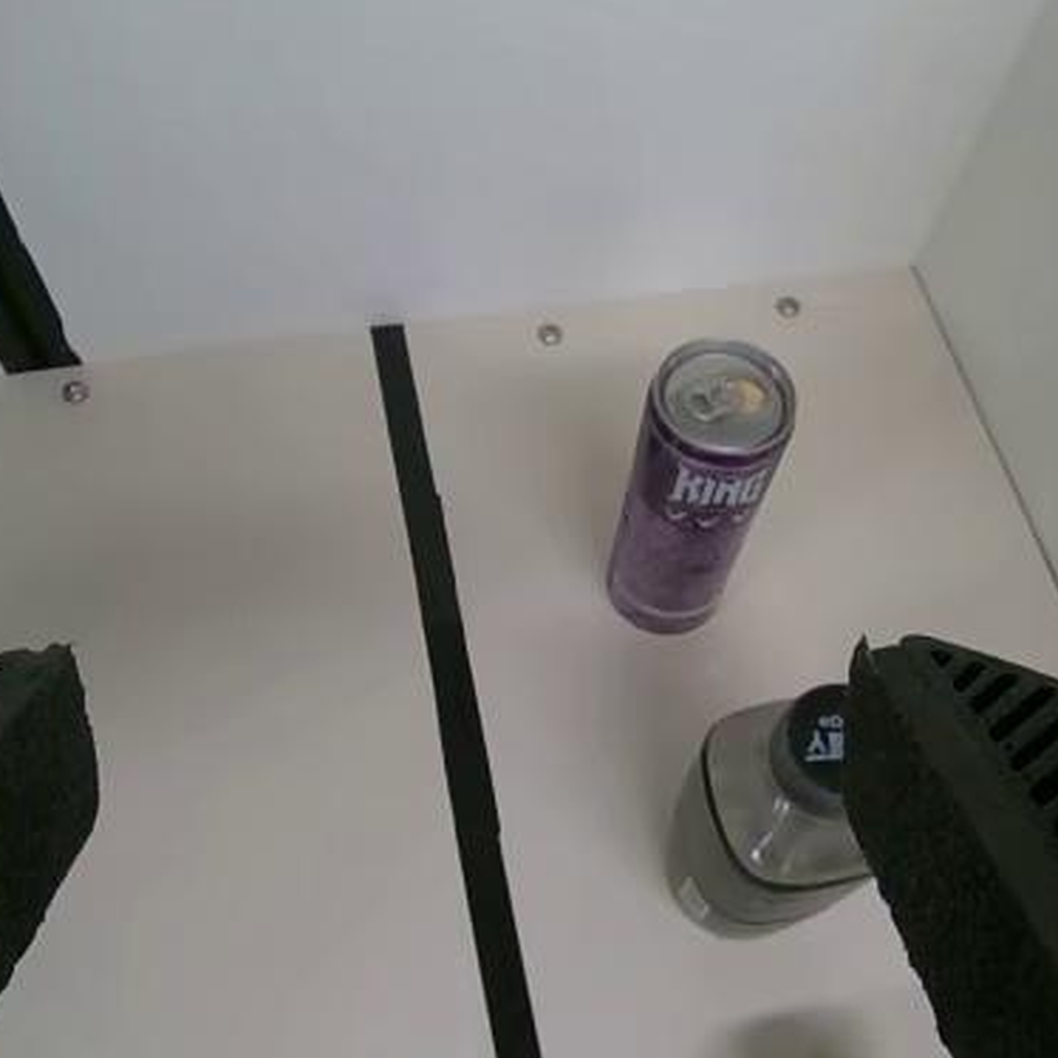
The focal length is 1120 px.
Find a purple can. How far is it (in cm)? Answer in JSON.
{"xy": [719, 420], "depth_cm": 41.2}
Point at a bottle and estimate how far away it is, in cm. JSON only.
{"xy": [762, 858], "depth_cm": 36.6}
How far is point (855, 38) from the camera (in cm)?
50.6
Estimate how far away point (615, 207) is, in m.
0.571
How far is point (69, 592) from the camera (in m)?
0.531
